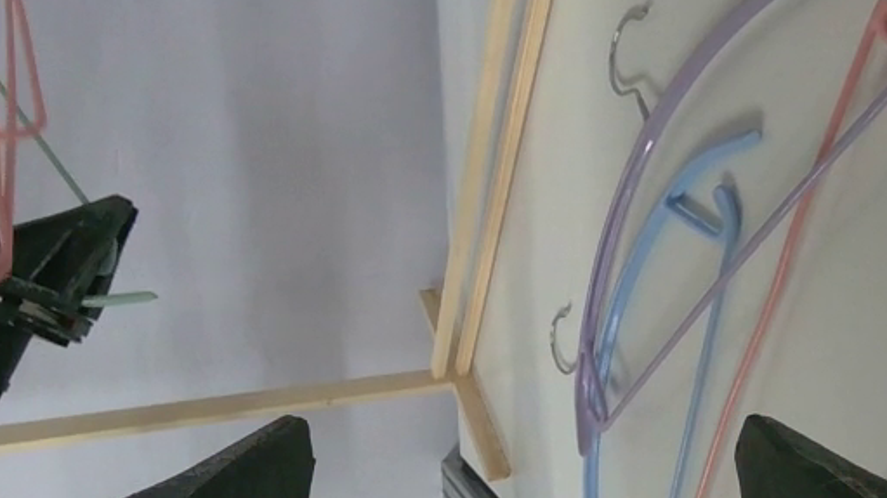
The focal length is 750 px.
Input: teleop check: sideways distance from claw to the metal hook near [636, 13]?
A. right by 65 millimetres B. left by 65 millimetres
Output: A.
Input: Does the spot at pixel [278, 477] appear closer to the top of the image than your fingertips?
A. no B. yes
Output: A.
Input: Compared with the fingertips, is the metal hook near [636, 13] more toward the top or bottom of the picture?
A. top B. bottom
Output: A.
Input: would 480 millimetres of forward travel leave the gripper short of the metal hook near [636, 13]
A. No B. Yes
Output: A.
